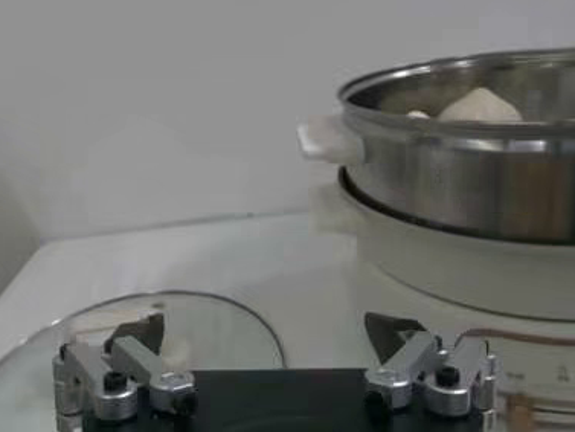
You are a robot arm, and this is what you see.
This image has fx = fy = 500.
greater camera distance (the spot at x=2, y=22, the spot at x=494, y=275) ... the spot at x=2, y=22
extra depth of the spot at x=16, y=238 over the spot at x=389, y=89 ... 0.230 m
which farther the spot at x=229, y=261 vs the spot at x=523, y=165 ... the spot at x=229, y=261
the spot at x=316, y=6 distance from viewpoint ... 0.643 m
